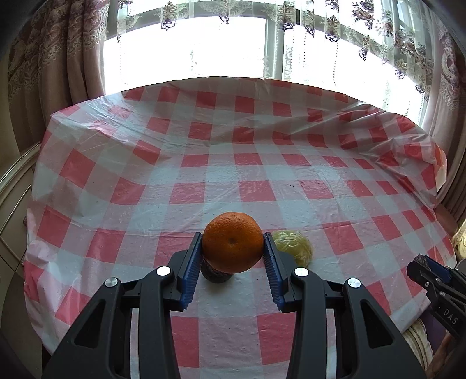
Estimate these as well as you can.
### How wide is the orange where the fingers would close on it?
3.8 cm.

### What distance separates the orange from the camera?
10.2 cm.

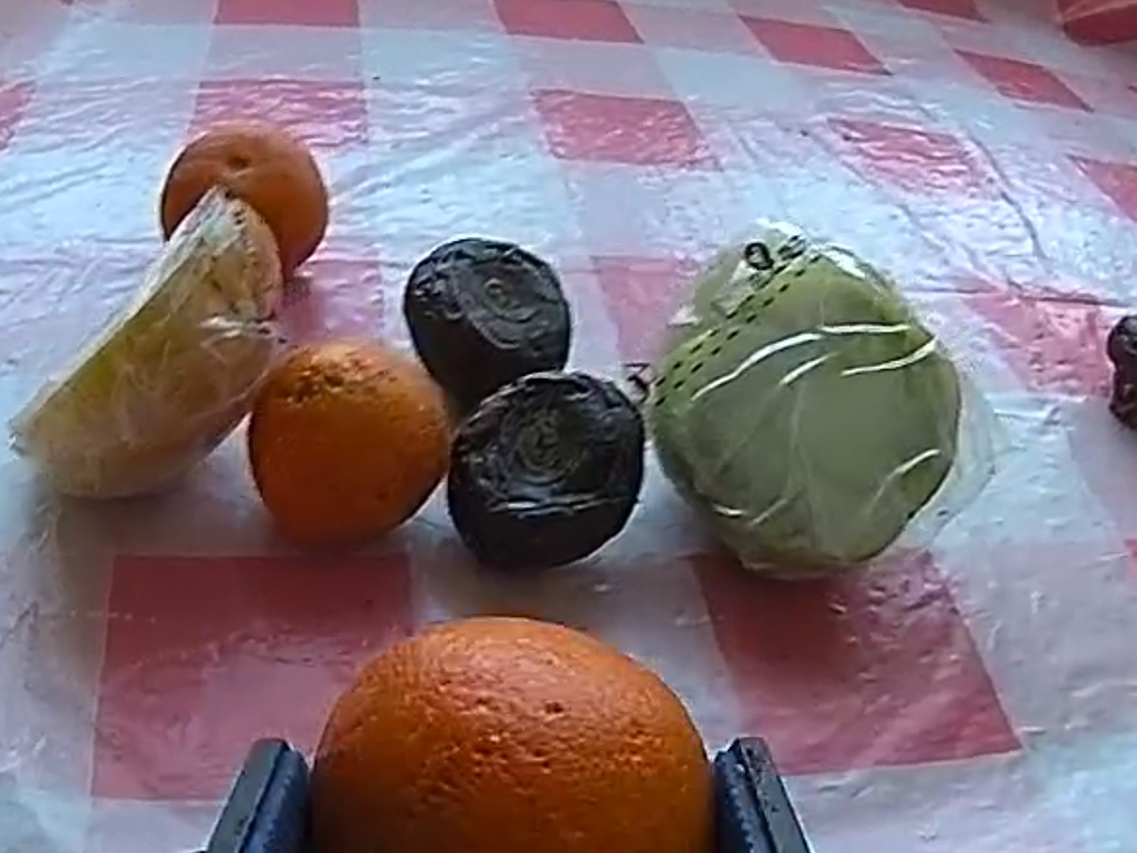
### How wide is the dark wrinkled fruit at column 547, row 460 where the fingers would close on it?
3.7 cm.

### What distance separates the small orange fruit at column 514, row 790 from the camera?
10.4 cm.

